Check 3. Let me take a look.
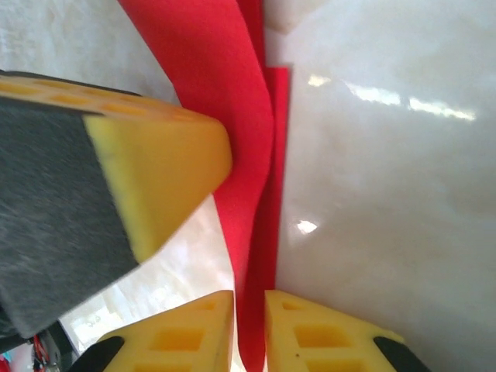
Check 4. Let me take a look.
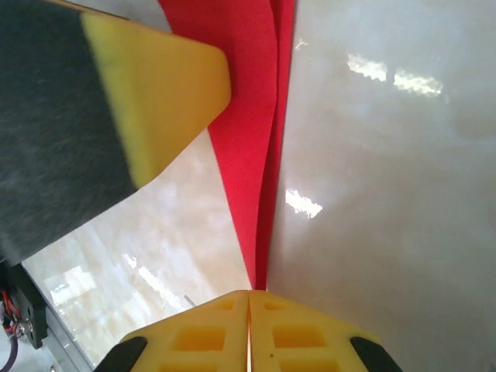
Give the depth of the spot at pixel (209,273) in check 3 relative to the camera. approx. 4.4 in
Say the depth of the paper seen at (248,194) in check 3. approx. 3.4 in
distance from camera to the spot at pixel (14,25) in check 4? approx. 1.8 in
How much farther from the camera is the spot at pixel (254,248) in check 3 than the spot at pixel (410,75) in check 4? 1.2 in
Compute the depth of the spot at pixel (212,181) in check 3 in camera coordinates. approx. 3.0 in
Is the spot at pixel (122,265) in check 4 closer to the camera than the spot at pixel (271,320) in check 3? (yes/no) no
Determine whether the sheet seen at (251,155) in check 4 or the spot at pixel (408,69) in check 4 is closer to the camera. the spot at pixel (408,69) in check 4
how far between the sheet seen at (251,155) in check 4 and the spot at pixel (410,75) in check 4 approx. 1.7 in
